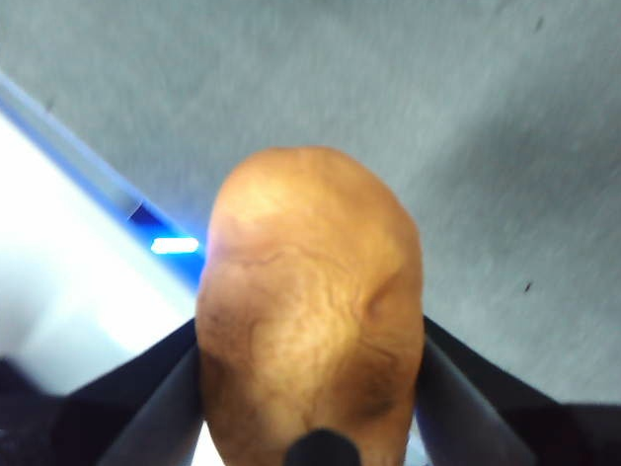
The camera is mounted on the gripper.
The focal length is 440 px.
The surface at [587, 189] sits 28.9 cm from the camera.
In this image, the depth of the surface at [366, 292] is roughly 8.8 cm.
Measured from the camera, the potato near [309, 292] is 8.5 cm away.
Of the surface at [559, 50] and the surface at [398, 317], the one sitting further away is the surface at [559, 50].
